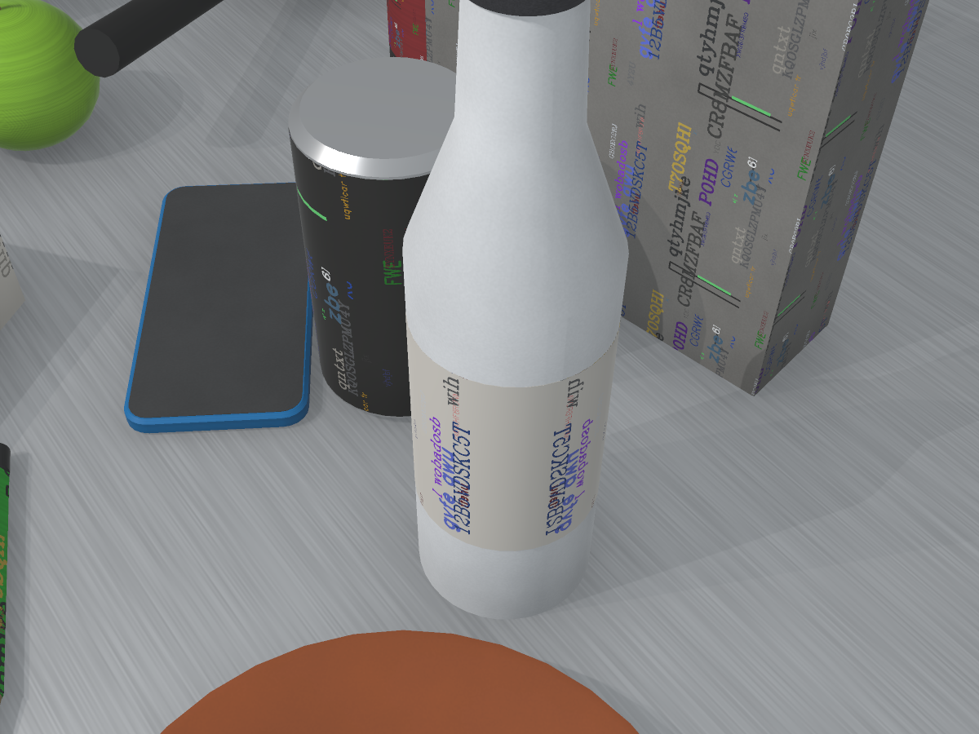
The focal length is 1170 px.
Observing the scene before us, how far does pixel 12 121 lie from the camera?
528 millimetres

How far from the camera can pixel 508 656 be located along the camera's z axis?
1.168 ft

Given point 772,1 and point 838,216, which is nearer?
point 772,1

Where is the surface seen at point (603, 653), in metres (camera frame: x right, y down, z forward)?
(0.037, 0.094, 0.383)

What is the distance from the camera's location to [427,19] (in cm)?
47.2

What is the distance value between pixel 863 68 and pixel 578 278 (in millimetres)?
142

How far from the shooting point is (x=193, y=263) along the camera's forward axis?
499mm

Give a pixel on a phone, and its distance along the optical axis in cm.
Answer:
[224, 314], 47.8 cm

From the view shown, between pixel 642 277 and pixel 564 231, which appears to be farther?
pixel 642 277

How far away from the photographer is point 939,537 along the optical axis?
1.365 feet

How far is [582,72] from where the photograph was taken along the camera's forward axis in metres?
0.264

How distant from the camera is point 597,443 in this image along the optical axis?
34.7cm

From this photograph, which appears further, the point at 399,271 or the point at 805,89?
the point at 399,271

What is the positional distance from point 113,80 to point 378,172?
30.5 cm

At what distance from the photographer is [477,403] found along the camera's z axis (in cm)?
31.4

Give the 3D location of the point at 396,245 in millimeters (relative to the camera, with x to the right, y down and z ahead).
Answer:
(-30, -40, 384)

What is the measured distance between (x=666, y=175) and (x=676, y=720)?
0.625ft

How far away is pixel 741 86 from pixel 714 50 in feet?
0.048
